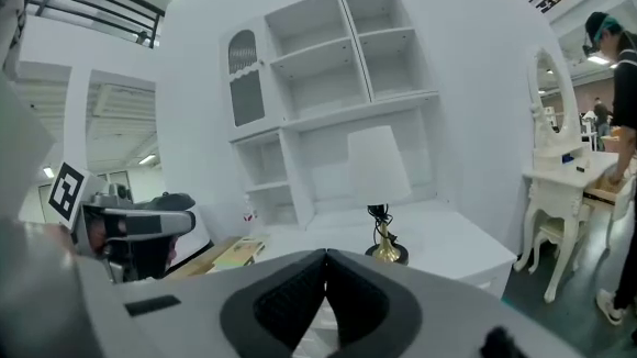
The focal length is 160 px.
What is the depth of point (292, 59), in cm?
71.9
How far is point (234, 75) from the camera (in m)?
0.740
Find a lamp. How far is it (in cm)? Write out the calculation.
Location: (375, 167)
Edge pixels: (361, 201), (410, 191)
Apparent size = sqrt((410 - 361)^2 + (201 - 191)^2) = 50 px
Physical size: about 11.9 cm
Depth = focal length * physical size / apparent size = 160 * 11.9 / 50 = 38.1 cm
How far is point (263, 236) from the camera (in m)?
0.734
